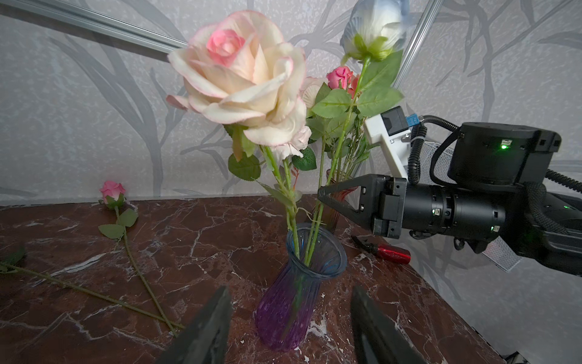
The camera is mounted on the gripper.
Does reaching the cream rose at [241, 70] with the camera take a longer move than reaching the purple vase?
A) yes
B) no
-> B
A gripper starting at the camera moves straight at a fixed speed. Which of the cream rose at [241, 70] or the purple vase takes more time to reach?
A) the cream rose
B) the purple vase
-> B
